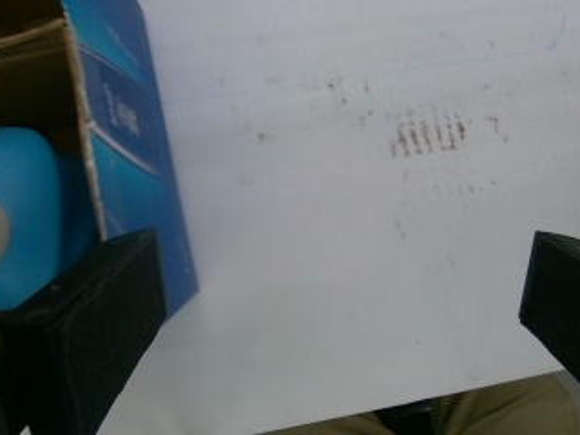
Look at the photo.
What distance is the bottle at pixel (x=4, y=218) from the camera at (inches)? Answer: around 6.3 inches
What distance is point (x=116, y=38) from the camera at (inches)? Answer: around 9.5 inches
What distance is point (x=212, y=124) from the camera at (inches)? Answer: around 13.4 inches
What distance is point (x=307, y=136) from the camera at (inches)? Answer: around 13.6 inches
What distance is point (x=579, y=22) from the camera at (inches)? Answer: around 14.1 inches
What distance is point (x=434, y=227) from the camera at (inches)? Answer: around 13.9 inches
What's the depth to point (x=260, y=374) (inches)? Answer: around 13.6 inches
